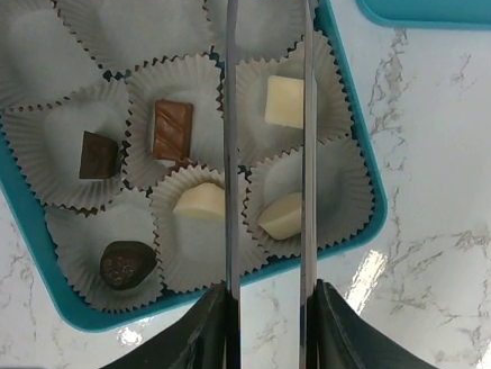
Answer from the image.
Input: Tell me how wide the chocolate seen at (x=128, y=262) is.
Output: 0.033 m
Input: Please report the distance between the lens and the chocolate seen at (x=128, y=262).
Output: 0.268 m
